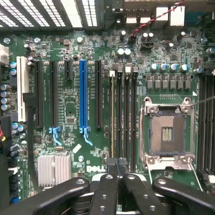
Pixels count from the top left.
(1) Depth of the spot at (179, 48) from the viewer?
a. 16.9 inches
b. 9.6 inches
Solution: b
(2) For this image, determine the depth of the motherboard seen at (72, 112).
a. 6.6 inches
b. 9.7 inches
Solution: b
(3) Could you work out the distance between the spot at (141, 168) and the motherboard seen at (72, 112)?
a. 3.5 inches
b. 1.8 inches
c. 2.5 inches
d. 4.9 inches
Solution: d
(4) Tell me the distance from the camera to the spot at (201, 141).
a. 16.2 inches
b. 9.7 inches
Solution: b
